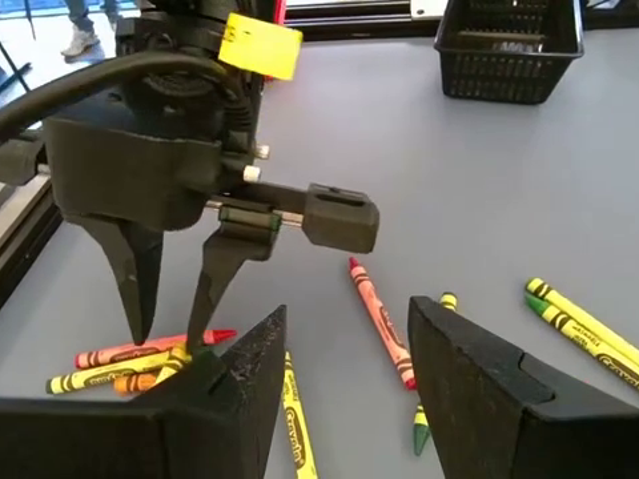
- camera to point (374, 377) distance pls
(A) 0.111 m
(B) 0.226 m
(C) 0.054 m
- B
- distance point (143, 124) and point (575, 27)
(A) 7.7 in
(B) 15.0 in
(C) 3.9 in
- B
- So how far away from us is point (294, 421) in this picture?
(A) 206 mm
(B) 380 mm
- A
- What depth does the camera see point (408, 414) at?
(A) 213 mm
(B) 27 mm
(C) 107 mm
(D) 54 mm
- A
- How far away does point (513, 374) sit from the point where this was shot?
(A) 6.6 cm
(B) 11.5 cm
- A
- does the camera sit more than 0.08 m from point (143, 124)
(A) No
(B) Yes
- B
